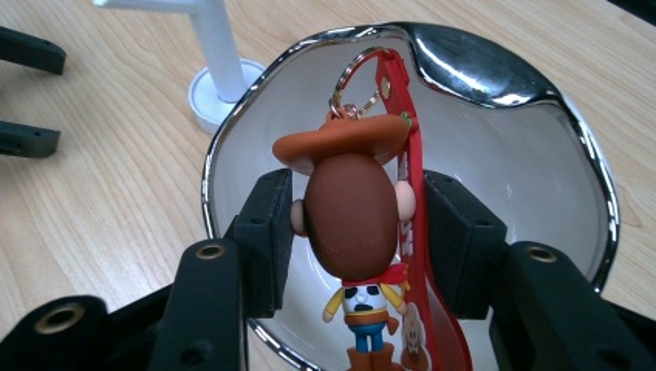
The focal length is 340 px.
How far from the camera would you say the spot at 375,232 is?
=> 78 mm.
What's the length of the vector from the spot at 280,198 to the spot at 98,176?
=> 184 mm.
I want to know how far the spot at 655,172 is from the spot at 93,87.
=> 389 mm.
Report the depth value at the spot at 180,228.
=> 199 mm.
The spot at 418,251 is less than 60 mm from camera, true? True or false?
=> False.
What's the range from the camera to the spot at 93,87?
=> 245 mm.
